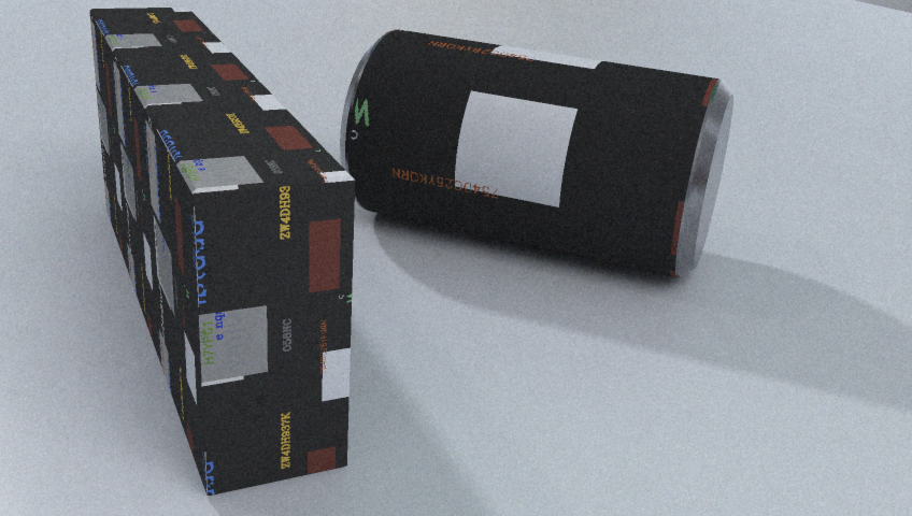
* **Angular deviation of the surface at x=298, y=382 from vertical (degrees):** 0
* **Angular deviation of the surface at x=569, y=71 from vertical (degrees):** 72
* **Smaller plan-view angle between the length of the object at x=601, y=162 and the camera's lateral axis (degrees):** 21
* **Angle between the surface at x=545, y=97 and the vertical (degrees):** 50
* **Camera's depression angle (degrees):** 25
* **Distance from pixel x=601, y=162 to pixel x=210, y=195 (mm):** 149
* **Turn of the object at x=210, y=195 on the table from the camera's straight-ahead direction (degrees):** 27
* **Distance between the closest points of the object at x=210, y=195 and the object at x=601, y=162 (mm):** 41
